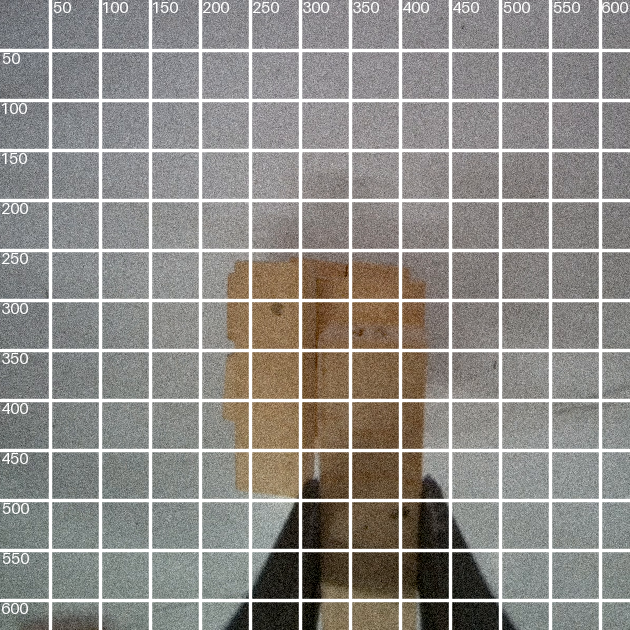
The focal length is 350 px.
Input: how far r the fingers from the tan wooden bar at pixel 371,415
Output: 29 millimeters
